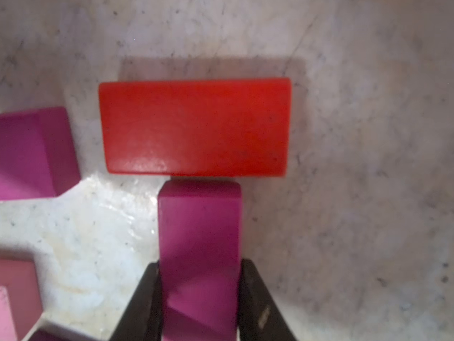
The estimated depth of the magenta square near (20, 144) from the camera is 8.7 cm.
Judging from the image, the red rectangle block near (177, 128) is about 6.4 cm long.
